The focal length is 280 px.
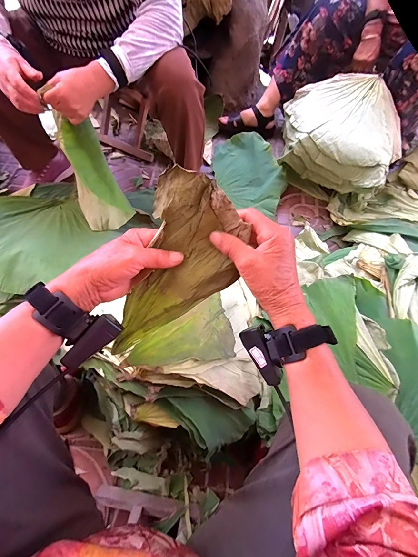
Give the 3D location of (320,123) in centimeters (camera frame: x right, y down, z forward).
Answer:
(34.7, -48.2, 86.1)

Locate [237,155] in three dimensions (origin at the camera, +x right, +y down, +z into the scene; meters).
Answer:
(0.105, -0.453, 1.023)

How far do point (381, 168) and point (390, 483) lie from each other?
859mm

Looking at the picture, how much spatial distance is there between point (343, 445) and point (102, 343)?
0.264 metres

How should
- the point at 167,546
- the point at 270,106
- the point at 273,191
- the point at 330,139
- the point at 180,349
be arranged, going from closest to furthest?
the point at 167,546
the point at 180,349
the point at 330,139
the point at 273,191
the point at 270,106

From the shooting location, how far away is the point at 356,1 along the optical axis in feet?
2.920

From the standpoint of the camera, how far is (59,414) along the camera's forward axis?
604 mm

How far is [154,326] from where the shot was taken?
37.6 cm

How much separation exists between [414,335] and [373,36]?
0.950 metres

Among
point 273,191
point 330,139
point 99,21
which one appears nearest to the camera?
point 99,21

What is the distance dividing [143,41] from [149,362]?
62.8 cm

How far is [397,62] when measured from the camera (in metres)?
0.786

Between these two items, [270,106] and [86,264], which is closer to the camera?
[86,264]

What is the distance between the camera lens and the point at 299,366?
0.277 meters

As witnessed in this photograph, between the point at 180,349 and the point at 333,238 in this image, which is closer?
the point at 180,349

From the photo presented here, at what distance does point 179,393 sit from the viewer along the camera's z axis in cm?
50.7

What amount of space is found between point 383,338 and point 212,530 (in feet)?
1.713

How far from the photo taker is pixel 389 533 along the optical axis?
210 millimetres

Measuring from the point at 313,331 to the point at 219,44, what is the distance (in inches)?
53.24

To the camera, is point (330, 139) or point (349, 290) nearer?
point (349, 290)

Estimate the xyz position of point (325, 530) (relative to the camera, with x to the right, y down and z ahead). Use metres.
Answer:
(0.092, 0.199, 0.220)

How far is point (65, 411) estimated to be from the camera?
62.8 cm

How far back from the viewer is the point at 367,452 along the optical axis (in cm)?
23.7
